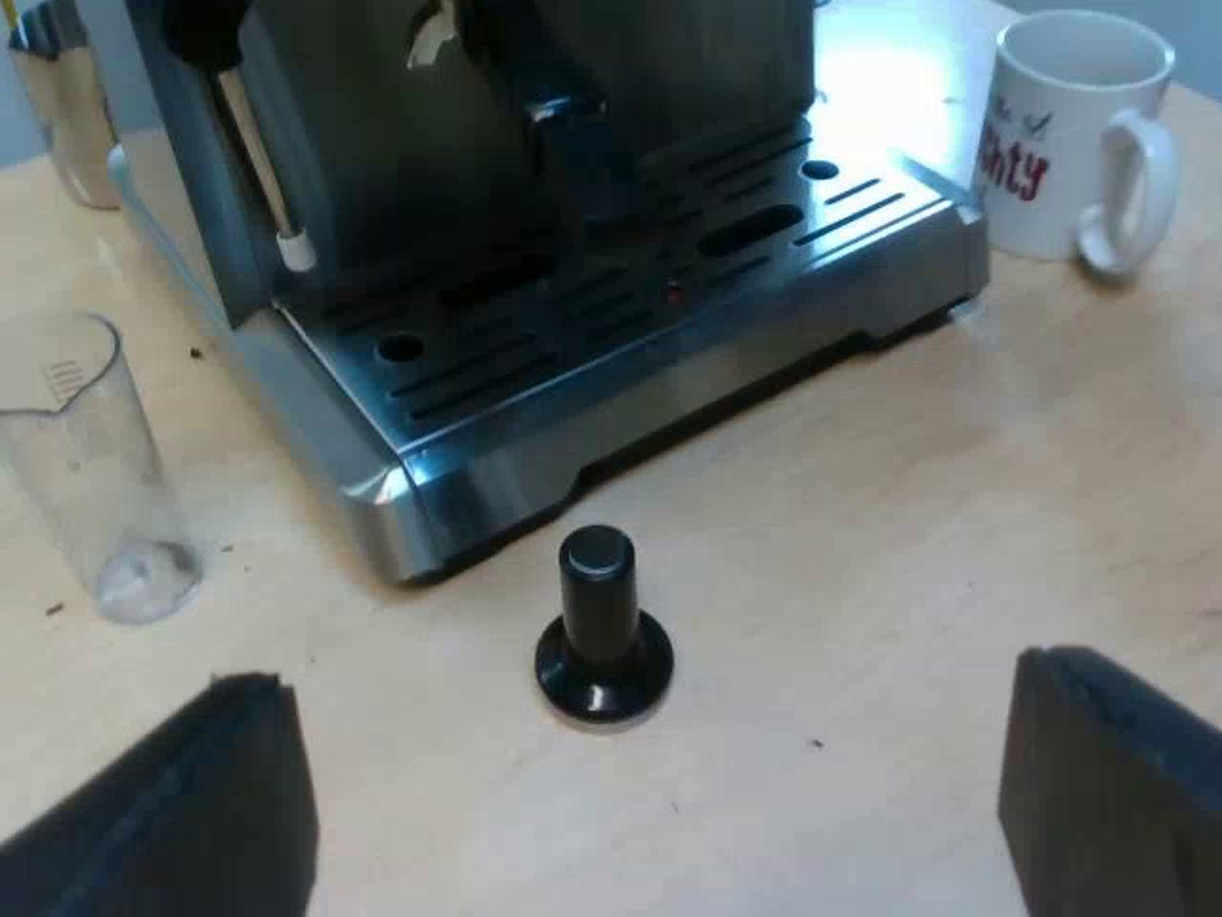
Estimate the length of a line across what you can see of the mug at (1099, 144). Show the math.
Physical size ≈ 9.3 cm
Endpoints: (984, 124), (1174, 157)
Apparent size = √((1174 − 984)² + (157 − 124)²) = 193 px
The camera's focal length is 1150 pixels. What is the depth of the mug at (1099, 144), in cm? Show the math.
Depth = focal length × physical size ÷ apparent size = 1150 × 9.3 ÷ 193 = 55.4 cm
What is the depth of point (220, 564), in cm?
45.6
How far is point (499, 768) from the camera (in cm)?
39.1
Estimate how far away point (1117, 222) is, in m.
0.56
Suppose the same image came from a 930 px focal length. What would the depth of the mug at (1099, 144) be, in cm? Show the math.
Depth = focal length × physical size ÷ apparent size = 930 × 9.3 ÷ 193 = 44.8 cm
